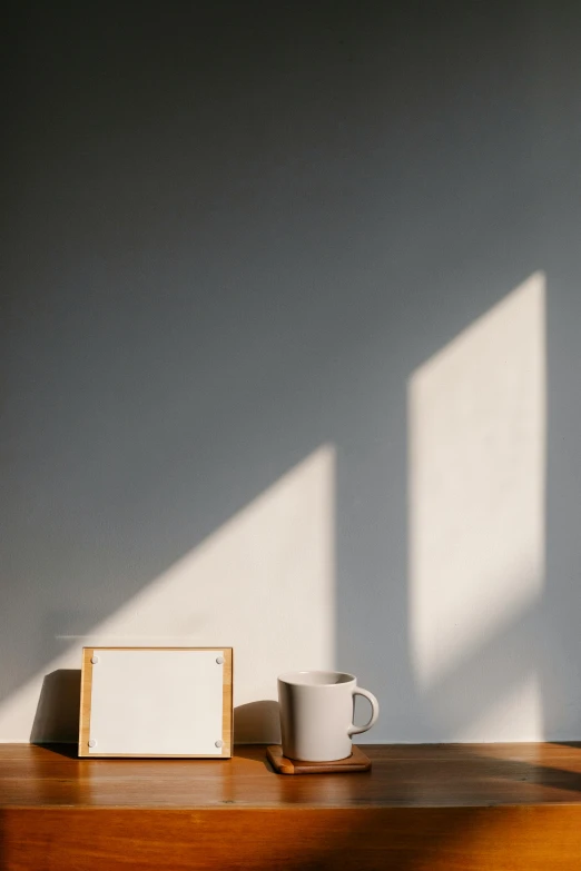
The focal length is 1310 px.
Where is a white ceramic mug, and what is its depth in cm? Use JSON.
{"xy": [319, 714], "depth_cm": 137.5}
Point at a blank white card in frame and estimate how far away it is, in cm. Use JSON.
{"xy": [156, 702], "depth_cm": 143.7}
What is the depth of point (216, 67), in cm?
151.6
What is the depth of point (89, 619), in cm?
148.2
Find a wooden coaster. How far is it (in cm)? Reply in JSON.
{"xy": [317, 766], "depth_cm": 135.7}
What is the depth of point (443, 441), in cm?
150.7
